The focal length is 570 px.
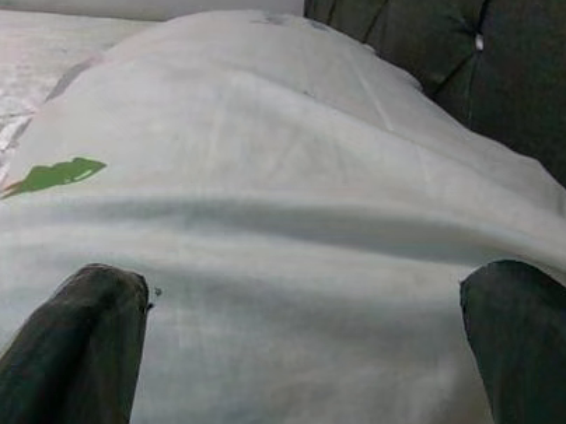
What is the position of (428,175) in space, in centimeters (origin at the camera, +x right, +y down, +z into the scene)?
(6.1, -1.5, 24.4)

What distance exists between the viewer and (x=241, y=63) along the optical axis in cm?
34.9

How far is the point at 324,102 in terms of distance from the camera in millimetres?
300

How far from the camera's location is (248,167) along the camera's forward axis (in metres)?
0.26

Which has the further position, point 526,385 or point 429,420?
point 429,420

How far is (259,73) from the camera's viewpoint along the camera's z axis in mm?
332

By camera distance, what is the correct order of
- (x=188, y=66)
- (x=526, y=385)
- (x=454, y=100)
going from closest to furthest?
1. (x=526, y=385)
2. (x=188, y=66)
3. (x=454, y=100)

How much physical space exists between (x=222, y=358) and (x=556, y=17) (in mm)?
302

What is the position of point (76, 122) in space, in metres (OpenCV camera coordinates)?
(-0.119, -0.051, 0.331)

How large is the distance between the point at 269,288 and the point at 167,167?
0.267 ft

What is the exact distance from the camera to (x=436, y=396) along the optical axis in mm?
213

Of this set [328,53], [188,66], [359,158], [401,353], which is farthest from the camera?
[328,53]

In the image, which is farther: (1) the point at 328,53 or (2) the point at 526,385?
(1) the point at 328,53

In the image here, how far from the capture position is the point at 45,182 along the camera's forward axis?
26.5 cm

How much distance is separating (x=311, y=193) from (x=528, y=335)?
0.15 m

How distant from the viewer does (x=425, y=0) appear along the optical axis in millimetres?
590

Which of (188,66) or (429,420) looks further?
(188,66)

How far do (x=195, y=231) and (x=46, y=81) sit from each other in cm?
74.7

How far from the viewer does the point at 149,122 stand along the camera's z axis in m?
0.30

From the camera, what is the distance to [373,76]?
380 mm

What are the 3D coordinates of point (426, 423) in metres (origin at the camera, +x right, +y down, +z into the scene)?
(0.055, 0.081, 0.215)

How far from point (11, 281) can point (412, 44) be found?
0.51 metres

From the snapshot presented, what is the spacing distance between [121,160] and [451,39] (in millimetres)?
367
